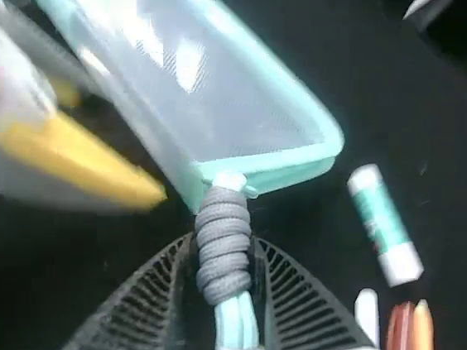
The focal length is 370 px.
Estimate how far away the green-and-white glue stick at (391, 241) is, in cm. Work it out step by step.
True size ≈ 8.3 cm
Opposite edges: (360, 168), (408, 281)
Size in pixels = √((408 − 360)² + (281 − 168)²) = 123 px
Depth = focal length × true size / size in pixels = 370 × 8.3 / 123 = 25.0 cm
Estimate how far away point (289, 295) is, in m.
0.096
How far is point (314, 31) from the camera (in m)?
0.321
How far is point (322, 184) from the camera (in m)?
0.254
